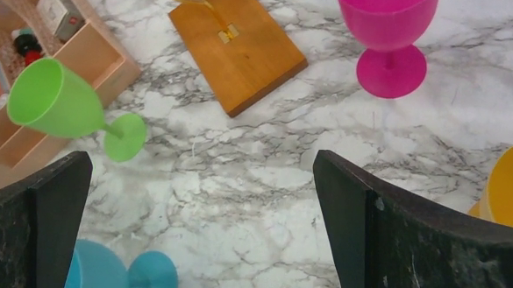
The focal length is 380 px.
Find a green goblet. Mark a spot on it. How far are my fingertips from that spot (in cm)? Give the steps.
Where the fingertips would meet: at (203, 158), depth ~ 14.9 cm
Green goblet: at (55, 107), depth ~ 40.4 cm
Ahead = object depth - fingertip depth = 40.4 - 14.9 = 25.5 cm
Right of the fingertips ~ -16.7 cm
Down from the fingertips ~ -2.2 cm
Straight-line distance = sqrt(ahead**2 + right**2 + down**2) = sqrt(25.5**2 + (-16.7)**2 + (-2.2)**2) = 30.6 cm
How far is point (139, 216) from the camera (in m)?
0.499
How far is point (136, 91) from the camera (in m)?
0.586
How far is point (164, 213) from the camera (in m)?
0.485
